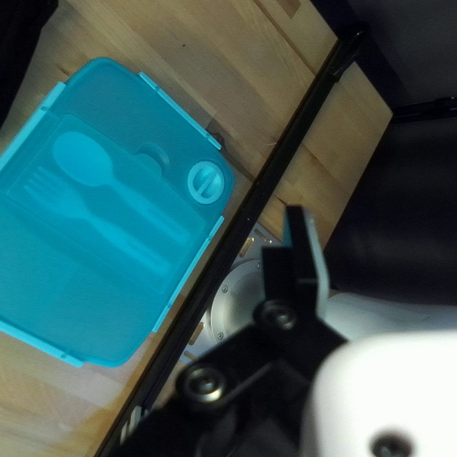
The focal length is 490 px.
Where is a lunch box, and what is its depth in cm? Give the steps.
Location: (80, 229)
Edge pixels: (5, 332), (184, 110)
Apparent size = √((184 - 5)² + (332 - 110)²) = 285 px
True size ≈ 24.2 cm
Depth = focal length · true size / apparent size = 490 · 24.2 / 285 = 41.6 cm
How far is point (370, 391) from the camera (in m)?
0.071
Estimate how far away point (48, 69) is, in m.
0.457
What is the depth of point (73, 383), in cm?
49.0
